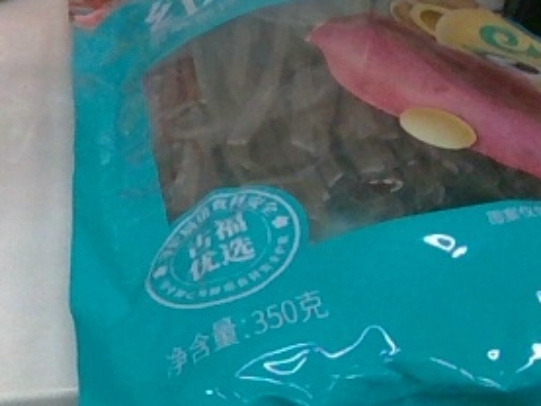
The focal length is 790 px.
Operator: Please give distance of the spot at pixel (51, 192) from the spot at pixel (473, 59). Answer in cm.
Robot: Around 15.0 centimeters.
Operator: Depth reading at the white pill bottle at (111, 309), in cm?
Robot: No white pill bottle visible.
Operator: Is there a teal snack bag in view? (Y/N)
Robot: Y.
